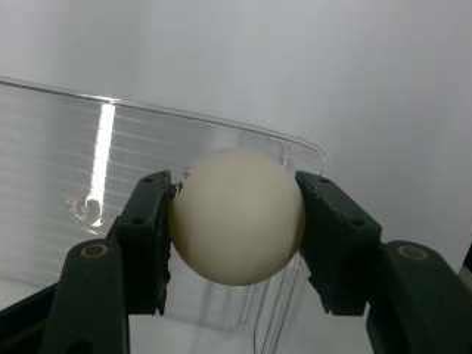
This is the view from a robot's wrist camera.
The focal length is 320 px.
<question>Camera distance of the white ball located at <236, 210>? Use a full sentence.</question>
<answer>Relative to the camera, the white ball located at <236, 210> sits at a depth of 7.5 centimeters.</answer>
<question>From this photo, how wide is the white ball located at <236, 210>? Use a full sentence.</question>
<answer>In reality, the white ball located at <236, 210> is 3.3 centimeters wide.</answer>
